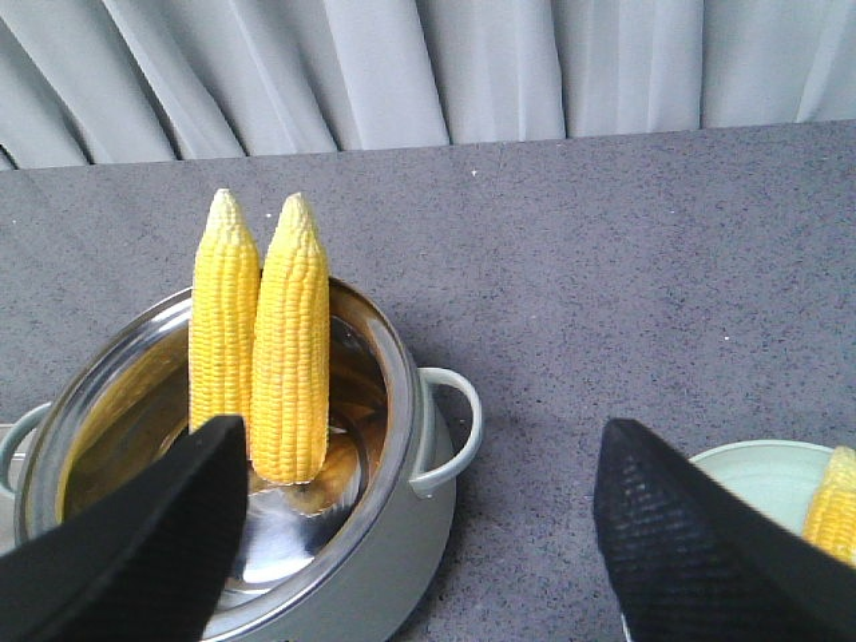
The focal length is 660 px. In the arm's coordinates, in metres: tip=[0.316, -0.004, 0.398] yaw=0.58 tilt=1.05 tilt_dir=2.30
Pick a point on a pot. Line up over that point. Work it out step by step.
Pot: pixel (337, 561)
Where the gripper would land: below the picture
Offset right in the picture ≈ -0.090 m
Offset up in the picture ≈ 0.048 m
Picture right, in the arm's axes = (cos(yaw), sin(yaw)) = (cos(0.58), sin(0.58)) = (0.836, 0.548)
Picture up, in the arm's axes = (-sin(yaw), cos(yaw)) = (-0.548, 0.836)
Move = offset right × picture right + offset up × picture up = -0.090 × (0.836, 0.548) + 0.048 × (-0.548, 0.836) = (-0.102, -0.009) m
Goal = tip + move = (0.316, -0.004) + (-0.102, -0.009) = (0.214, -0.013) m
Distance to move = √((-0.102)² + (-0.009)²) = 0.102 m
Lined up already (within 0.02 m)? 0.102 ≥ 0.02, so no
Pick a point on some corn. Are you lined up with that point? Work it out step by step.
Corn: pixel (292, 317)
Where the gripper would land: below the picture
Offset right in the picture ≈ -0.126 m
Offset up in the picture ≈ 0.187 m
Picture right, in the arm's axes = (cos(yaw), sin(yaw)) = (cos(0.58), sin(0.58)) = (0.836, 0.548)
Picture up, in the arm's axes = (-sin(yaw), cos(yaw)) = (-0.548, 0.836)
Move = offset right × picture right + offset up × picture up = -0.126 × (0.836, 0.548) + 0.187 × (-0.548, 0.836) = (-0.208, 0.087) m
Goal = tip + move = (0.316, -0.004) + (-0.208, 0.087) = (0.108, 0.083) m
Distance to move = √((-0.208)² + 0.087²) = 0.225 m
Lined up (within 0.02 m)? 0.225 ≥ 0.02, so no
